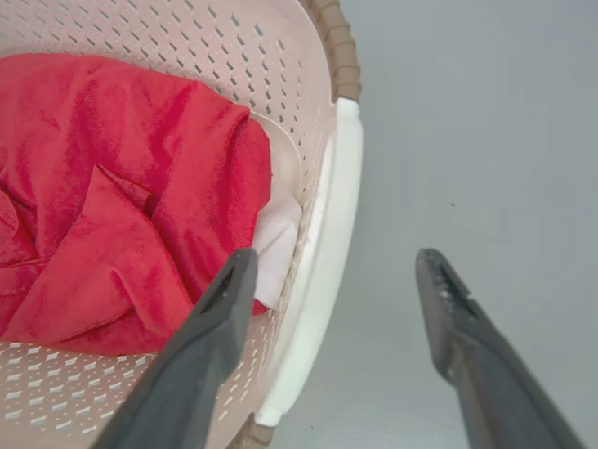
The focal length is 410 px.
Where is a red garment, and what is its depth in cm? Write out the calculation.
Location: (78, 190)
Endpoints: (35, 342), (109, 59)
Span in pixels = √((109 - 35)² + (342 - 59)²) = 293 px
True span ≈ 18.6 cm
Depth = focal length × true span / span in pixels = 410 × 18.6 / 293 = 26.0 cm
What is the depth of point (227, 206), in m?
0.265
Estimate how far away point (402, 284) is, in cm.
31.6
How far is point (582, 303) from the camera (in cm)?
31.4
